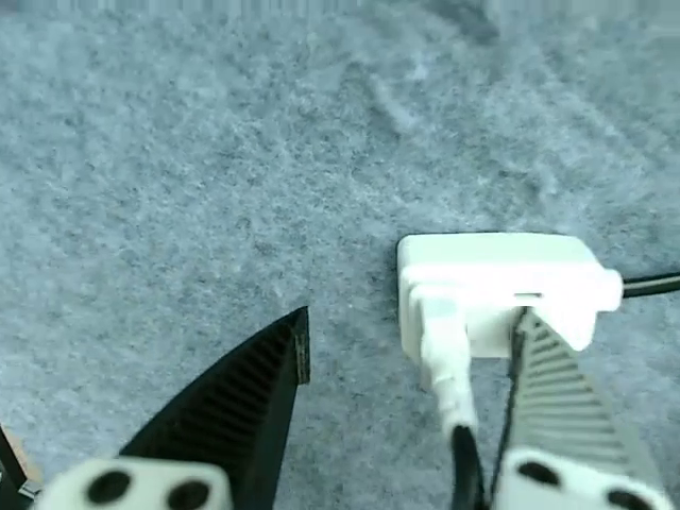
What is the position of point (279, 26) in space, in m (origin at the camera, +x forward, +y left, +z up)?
(0.123, 0.015, 0.059)

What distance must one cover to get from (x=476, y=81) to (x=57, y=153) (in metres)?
0.124

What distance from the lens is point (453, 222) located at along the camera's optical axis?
5.61 inches

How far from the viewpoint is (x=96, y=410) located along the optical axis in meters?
0.197

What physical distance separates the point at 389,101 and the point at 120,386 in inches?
5.82

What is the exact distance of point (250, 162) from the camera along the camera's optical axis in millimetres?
140

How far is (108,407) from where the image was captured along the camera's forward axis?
19.5cm

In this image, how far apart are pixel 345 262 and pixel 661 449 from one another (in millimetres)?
135

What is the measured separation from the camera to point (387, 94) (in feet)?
0.416

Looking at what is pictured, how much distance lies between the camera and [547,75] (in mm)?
121

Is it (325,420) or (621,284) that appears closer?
(621,284)

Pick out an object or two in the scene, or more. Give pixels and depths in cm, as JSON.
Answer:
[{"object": "white socket block", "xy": [499, 268], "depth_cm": 13.2}]

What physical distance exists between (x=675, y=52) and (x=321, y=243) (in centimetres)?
10.4

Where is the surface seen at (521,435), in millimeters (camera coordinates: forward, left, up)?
(83, -32, -31)

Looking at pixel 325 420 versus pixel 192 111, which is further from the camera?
pixel 325 420

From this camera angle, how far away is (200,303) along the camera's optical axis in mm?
165

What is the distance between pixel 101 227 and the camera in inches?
6.16
